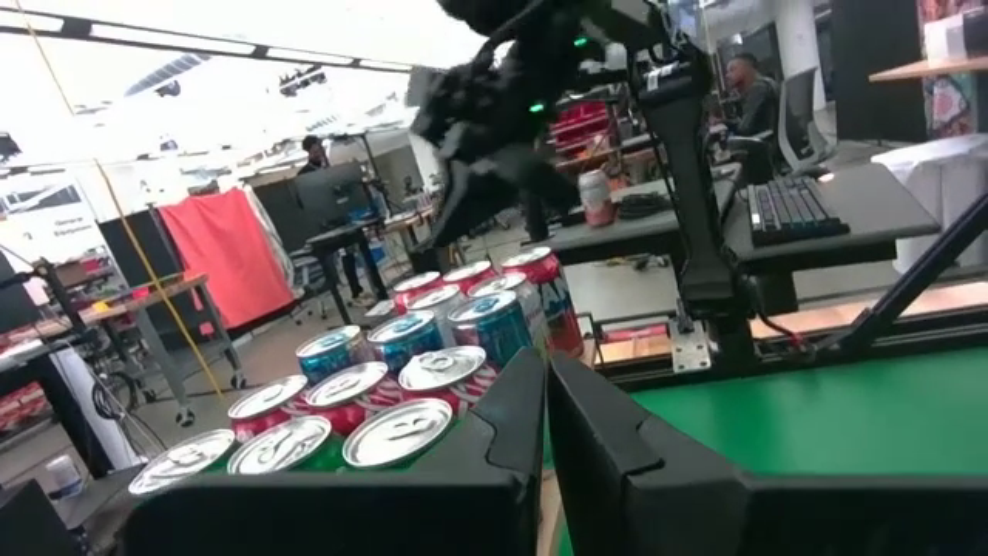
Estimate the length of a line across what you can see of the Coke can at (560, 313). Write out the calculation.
True size ~ 12.7 cm
Edge pixels: (523, 252), (583, 350)
Size in the image = sqrt((583 - 523)**2 + (350 - 252)**2) = 115 px
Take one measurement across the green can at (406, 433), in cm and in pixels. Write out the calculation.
True size ~ 5.3 cm
Edge pixels: (346, 464), (451, 411)
Size in the image = sqrt((451 - 346)**2 + (464 - 411)**2) = 118 px
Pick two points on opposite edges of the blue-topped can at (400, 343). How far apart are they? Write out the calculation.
True size ~ 4.8 cm
Edge pixels: (377, 358), (436, 321)
Size in the image = sqrt((436 - 377)**2 + (358 - 321)**2) = 70 px
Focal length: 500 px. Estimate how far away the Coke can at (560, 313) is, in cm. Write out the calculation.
Distance from the camera = focal length * true size / size in the image = 500 * 12.7 / 115 = 55.2 cm
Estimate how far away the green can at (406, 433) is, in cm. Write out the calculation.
Distance from the camera = focal length * true size / size in the image = 500 * 5.3 / 118 = 22.5 cm
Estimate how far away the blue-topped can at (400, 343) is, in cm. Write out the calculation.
Distance from the camera = focal length * true size / size in the image = 500 * 4.8 / 70 = 34.3 cm
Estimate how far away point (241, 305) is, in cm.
468.3
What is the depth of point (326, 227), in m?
4.07
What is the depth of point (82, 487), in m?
2.75
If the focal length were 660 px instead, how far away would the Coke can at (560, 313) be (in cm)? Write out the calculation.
Distance from the camera = focal length * true size / size in the image = 660 * 12.7 / 115 = 72.9 cm
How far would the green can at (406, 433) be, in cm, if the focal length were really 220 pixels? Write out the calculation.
Distance from the camera = focal length * true size / size in the image = 220 * 5.3 / 118 = 9.9 cm
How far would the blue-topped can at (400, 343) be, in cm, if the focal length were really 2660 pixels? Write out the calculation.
Distance from the camera = focal length * true size / size in the image = 2660 * 4.8 / 70 = 182.4 cm
